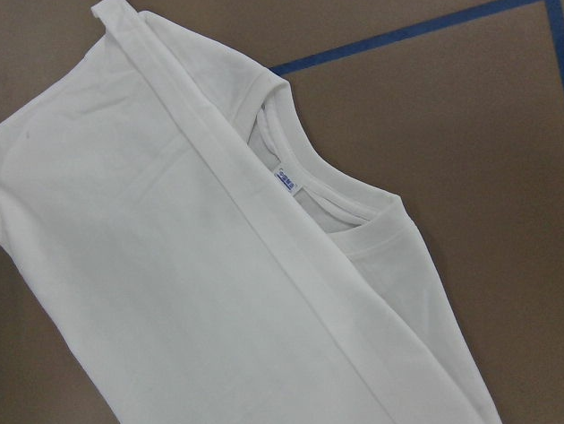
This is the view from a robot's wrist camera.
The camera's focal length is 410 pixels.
Please tell me the depth of the surface at (327,120) as seen from the camera. Round it. Use a full sentence. -> The z-distance from the camera to the surface at (327,120) is 14 inches.
Compute the depth of the surface at (106,101) in camera coordinates. Round it. Use a full sentence. -> The z-distance from the camera to the surface at (106,101) is 17 inches.
I'm trying to figure out how much farther back the surface at (98,336) is than the surface at (497,216). Any idea? Round it. Use a full sentence. -> The camera's distance to the surface at (98,336) is greater than its distance to the surface at (497,216) by 4 inches.
Of the two, the surface at (544,170) and the surface at (178,206), which is closest to the camera? Use a full sentence. -> Out of the surface at (544,170) and the surface at (178,206), closest to the camera is the surface at (544,170).
The surface at (363,152) is how far from the camera? Round it. Use a full sentence. -> Measured from the camera, the surface at (363,152) is 14 inches away.
How far off is the surface at (544,170) from the surface at (497,216)? Round it. Use a full sentence. -> A straight line from the surface at (497,216) to the surface at (544,170) would be 2 inches long.
